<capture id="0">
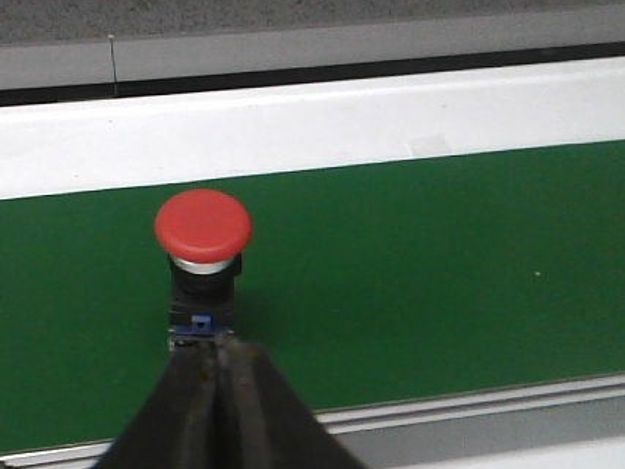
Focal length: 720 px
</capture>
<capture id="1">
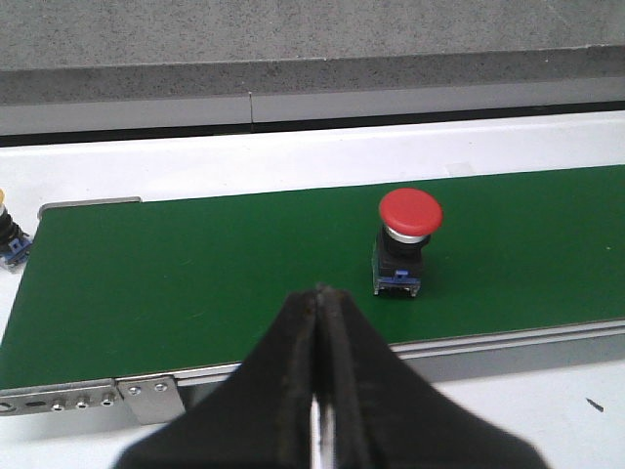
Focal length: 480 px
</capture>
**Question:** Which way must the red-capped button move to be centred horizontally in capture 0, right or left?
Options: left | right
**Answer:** right

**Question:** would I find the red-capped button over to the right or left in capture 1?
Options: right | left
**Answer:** right

